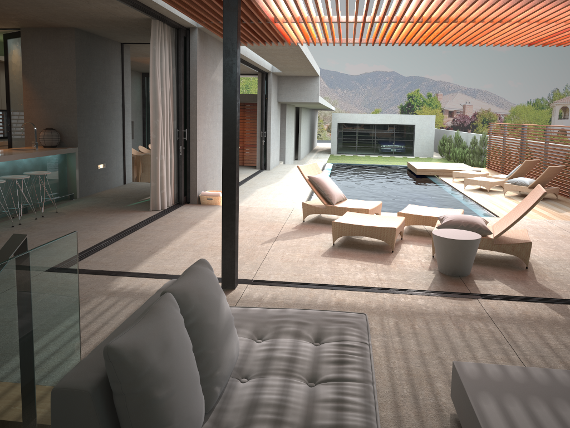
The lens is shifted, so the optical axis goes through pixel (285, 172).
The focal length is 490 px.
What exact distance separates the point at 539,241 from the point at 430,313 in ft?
10.8

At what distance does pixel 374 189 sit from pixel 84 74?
746 centimetres

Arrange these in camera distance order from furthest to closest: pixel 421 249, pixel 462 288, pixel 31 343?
1. pixel 421 249
2. pixel 462 288
3. pixel 31 343

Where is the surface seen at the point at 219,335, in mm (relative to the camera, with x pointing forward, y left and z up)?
(2011, 267, -664)

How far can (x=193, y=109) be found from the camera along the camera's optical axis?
8.31 meters

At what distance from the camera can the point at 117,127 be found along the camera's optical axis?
33.1 feet

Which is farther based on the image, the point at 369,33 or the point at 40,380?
the point at 369,33

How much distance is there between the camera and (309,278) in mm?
4718

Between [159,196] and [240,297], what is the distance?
4016 millimetres

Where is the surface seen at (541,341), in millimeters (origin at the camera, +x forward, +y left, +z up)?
(3432, -1792, -1179)

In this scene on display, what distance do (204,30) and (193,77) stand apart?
88cm

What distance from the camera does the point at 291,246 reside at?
19.3ft

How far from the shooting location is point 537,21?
20.7 feet

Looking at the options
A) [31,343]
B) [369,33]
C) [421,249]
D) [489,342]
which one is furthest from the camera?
[369,33]

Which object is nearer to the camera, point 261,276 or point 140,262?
point 261,276

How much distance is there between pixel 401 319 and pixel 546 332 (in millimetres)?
1030

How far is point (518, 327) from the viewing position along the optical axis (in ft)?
12.0

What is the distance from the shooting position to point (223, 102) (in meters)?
4.16

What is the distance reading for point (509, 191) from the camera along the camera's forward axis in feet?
42.0

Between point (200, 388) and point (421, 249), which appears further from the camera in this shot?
point (421, 249)

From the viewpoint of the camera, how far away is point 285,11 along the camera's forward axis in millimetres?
6115

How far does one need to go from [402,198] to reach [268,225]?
544 centimetres

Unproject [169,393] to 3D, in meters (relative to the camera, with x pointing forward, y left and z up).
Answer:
(1.48, 0.35, -0.67)
